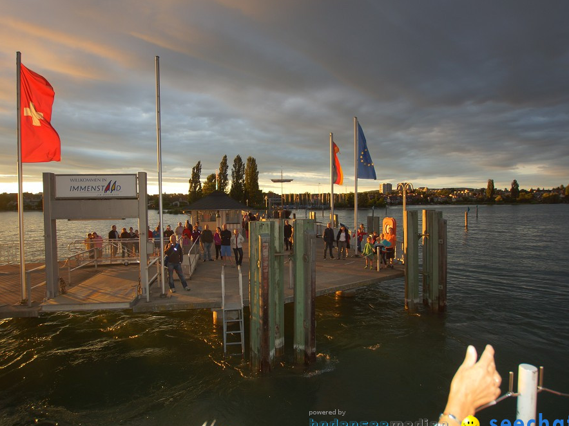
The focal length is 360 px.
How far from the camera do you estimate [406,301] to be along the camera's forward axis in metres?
15.1

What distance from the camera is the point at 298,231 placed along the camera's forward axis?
32.5 feet

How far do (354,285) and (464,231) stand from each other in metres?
56.5

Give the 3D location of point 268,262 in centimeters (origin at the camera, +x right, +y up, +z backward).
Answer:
(-41, -122, -895)

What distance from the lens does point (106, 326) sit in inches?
548

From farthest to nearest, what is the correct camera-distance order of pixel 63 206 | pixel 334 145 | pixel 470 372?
pixel 334 145 > pixel 63 206 > pixel 470 372

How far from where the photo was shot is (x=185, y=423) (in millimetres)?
8126

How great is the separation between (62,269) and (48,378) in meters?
5.90

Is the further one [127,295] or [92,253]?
[92,253]

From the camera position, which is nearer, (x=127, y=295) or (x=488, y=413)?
(x=488, y=413)

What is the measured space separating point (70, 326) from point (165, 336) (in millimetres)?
4096

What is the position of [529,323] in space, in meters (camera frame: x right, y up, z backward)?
(9.97, -4.52, -15.50)

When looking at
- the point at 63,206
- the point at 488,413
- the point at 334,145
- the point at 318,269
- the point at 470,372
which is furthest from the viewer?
the point at 334,145

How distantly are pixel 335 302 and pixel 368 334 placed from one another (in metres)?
4.36

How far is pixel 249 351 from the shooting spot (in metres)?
10.7

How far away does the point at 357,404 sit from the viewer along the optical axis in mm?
9065

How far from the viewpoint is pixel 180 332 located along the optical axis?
13.6 meters

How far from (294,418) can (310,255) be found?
3.85m

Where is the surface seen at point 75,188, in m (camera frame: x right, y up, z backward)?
(-6.38, 0.73, -10.67)

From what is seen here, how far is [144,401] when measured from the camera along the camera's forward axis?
8.89 meters

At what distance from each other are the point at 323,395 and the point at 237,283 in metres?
5.09

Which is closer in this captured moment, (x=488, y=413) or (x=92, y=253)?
(x=488, y=413)

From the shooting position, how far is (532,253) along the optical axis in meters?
36.5
